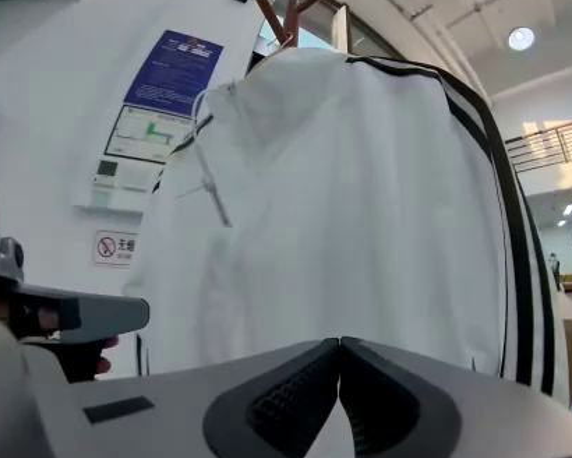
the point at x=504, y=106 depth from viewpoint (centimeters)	255
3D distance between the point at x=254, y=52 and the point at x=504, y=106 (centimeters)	510
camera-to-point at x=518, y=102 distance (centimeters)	226
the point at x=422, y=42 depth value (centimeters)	224
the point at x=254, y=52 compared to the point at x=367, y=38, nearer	point at x=254, y=52
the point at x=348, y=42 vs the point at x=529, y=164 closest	point at x=348, y=42
